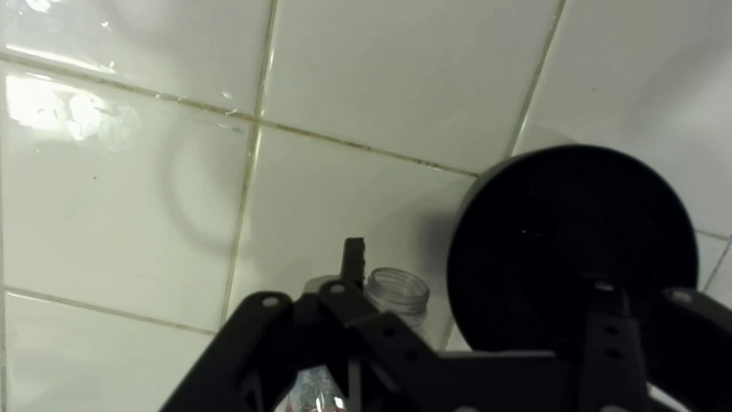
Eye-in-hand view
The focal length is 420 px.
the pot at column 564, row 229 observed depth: 18.5 centimetres
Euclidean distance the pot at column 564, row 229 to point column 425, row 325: 8.2 centimetres
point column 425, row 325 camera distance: 21.3 centimetres
